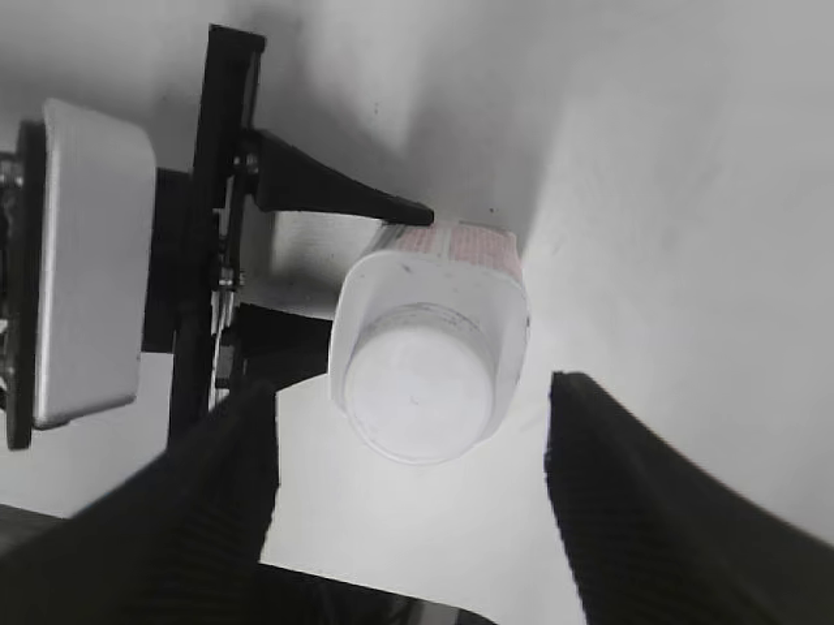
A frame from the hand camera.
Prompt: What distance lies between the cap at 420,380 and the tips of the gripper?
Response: 4.0 centimetres.

